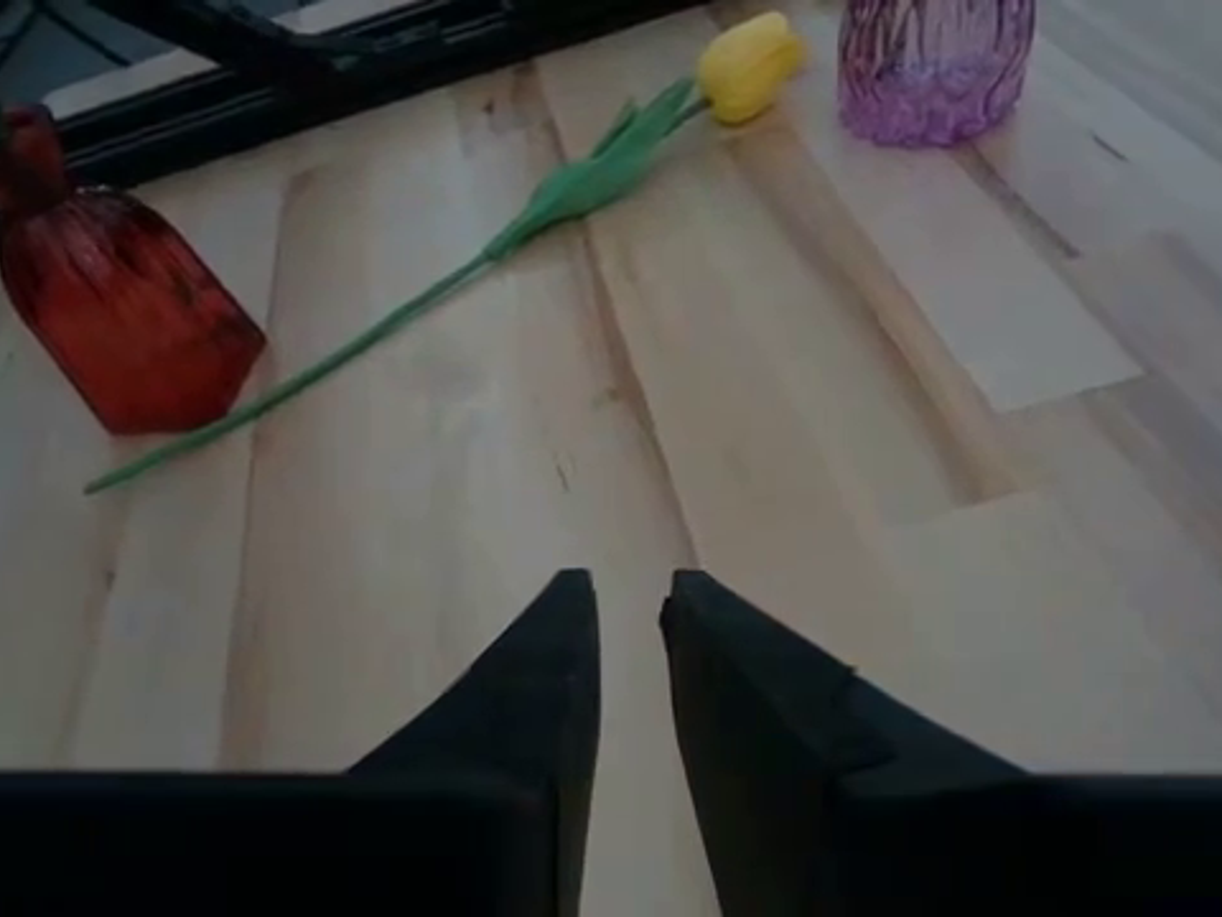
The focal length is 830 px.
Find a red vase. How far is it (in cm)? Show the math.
Location: (136, 319)
Opposite edges: (29, 325), (159, 215)
Size in the image = √((159 - 29)² + (325 - 215)²) = 170 px
True size ≈ 5.7 cm
Depth = focal length × true size / size in the image = 830 × 5.7 / 170 = 27.8 cm
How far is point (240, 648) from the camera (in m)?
0.240
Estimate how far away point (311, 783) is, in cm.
3.7
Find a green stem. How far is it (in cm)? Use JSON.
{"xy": [454, 281], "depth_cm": 32.6}
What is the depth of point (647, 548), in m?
0.230
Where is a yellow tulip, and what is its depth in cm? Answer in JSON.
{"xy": [752, 59], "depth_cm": 33.2}
